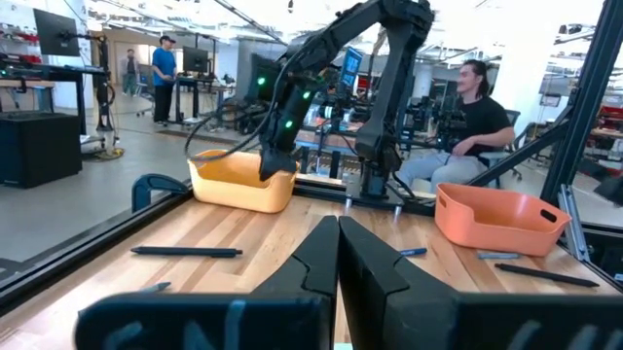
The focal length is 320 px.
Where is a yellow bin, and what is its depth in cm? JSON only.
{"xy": [228, 185], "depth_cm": 58.5}
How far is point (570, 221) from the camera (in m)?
0.532
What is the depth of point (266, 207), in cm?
58.8
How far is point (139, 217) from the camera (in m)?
0.489
